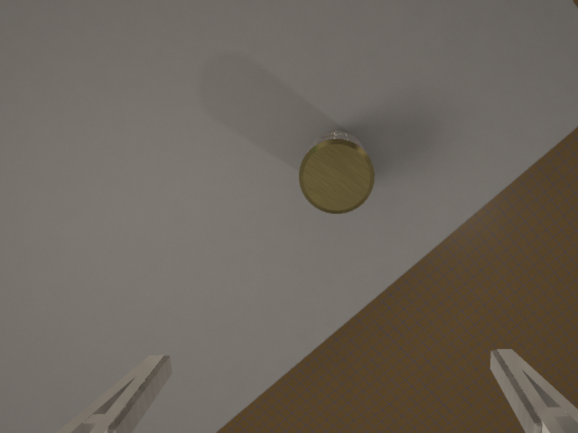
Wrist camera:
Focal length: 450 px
<question>Please report the distance between the fingertips and the can. A rough figure will do. Write numbers in words.</question>
<answer>twenty-nine centimetres</answer>
<question>the surface at <244, 117> less than 100 centimetres from the end effector fingertips
Reply YES or NO.</question>
<answer>YES</answer>
<question>what's the side-to-side gap from the fingers to the surface at <471, 208>
A rough figure will do. Write numbers in words.</question>
<answer>right: fifteen centimetres</answer>
<question>How much farther forward along the approach axis is the surface at <322, 237> than the fingertips? A rough figure will do. Write numbers in words.</question>
<answer>forty-one centimetres</answer>
<question>Gripper needs to go left or right to reach the surface at <322, 237>?</question>
<answer>left</answer>
